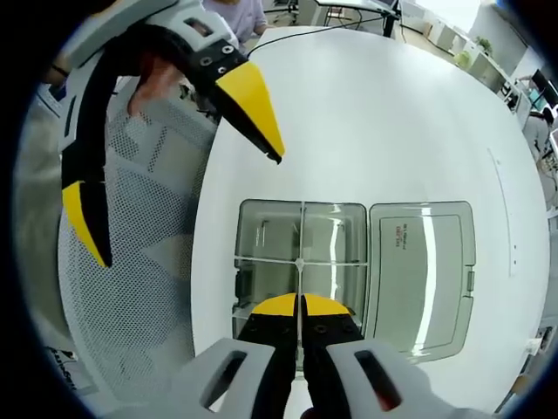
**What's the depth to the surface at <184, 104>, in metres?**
about 0.198 metres

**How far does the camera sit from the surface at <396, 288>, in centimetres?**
about 14.2 centimetres

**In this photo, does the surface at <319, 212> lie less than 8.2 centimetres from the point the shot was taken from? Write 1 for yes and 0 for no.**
0

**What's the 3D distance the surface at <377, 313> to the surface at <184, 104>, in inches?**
about 13.7 inches

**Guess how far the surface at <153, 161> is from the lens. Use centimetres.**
about 18.3 centimetres

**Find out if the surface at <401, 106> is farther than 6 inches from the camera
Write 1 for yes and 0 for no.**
1

